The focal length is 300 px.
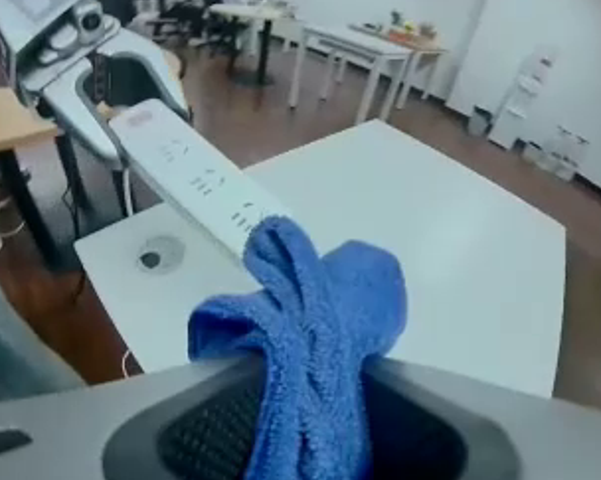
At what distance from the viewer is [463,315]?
38.5cm

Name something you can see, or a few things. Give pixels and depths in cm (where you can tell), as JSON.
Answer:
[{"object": "strip", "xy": [182, 170], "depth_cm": 20.8}, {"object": "cloth", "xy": [301, 384]}, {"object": "round grommet", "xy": [151, 257], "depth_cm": 37.7}]

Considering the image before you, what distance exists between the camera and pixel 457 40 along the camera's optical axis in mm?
2941

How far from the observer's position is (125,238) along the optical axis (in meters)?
0.390

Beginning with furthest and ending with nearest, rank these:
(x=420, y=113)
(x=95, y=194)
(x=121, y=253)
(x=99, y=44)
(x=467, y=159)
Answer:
(x=420, y=113)
(x=467, y=159)
(x=95, y=194)
(x=121, y=253)
(x=99, y=44)

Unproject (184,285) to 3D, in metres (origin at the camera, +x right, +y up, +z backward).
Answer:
(-0.143, -0.058, -0.359)

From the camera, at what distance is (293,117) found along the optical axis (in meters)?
2.606

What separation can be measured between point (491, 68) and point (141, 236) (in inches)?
156.05

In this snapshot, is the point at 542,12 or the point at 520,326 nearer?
the point at 520,326

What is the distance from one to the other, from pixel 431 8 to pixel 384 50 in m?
1.984

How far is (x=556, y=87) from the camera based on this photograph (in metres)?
2.402

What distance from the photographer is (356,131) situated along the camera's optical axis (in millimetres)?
743

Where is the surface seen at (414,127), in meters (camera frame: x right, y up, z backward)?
(1.216, 1.187, -2.885)

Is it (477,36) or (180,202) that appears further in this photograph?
(477,36)

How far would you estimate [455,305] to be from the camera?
0.395 metres

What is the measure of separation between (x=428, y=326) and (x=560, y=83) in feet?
12.569

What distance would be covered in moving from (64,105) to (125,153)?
6.3cm

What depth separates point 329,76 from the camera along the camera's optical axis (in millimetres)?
3012
